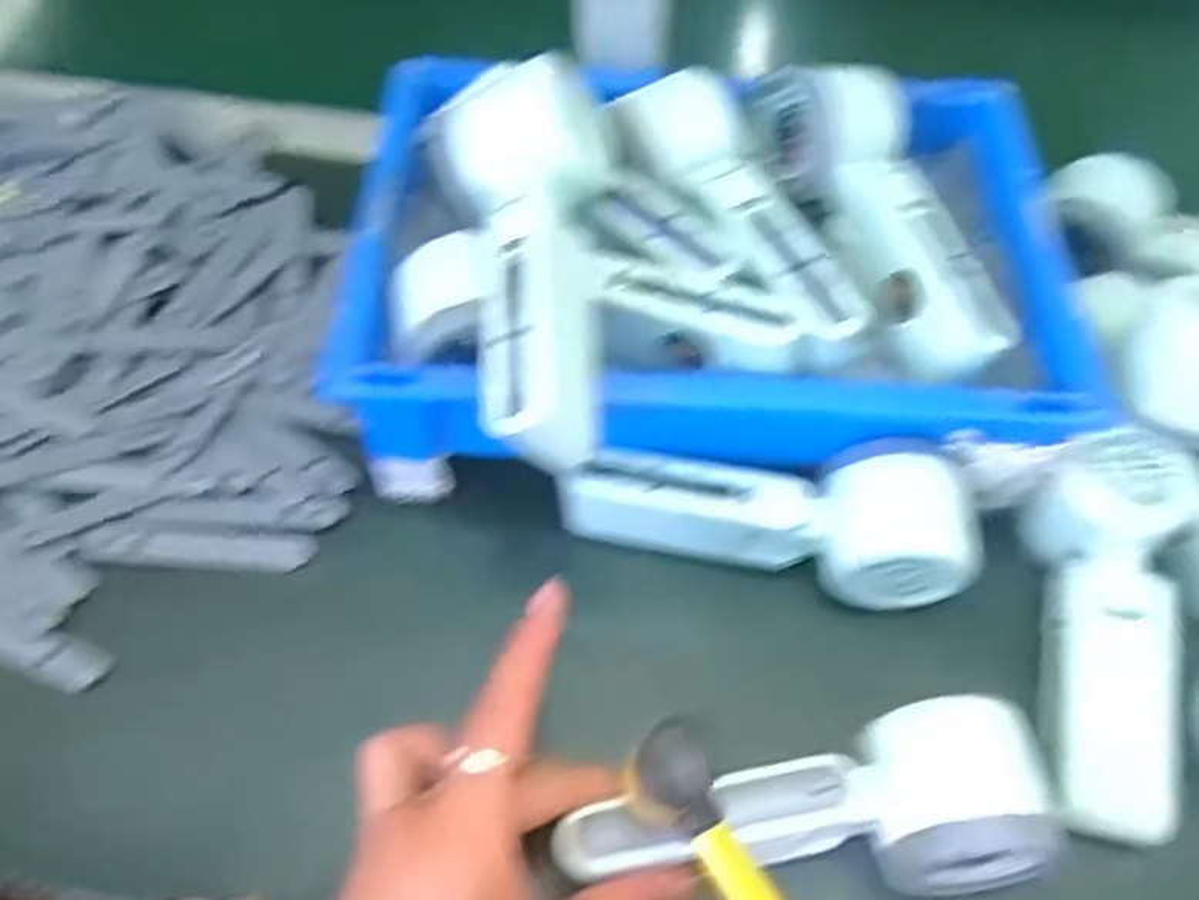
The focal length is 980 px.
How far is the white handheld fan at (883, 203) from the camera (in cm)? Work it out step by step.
Endpoints: (807, 66), (961, 378)
True span ≈ 15.6 cm
Apparent span = √((961 - 807)² + (378 - 66)²) = 348 px
Depth = focal length × true span / apparent span = 980 × 15.6 / 348 = 43.9 cm
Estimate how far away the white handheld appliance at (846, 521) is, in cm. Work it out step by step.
Endpoints: (562, 524), (976, 508)
True span ≈ 17.5 cm
Apparent span = √((976 - 562)² + (524 - 508)²) = 414 px
Depth = focal length × true span / apparent span = 980 × 17.5 / 414 = 41.4 cm
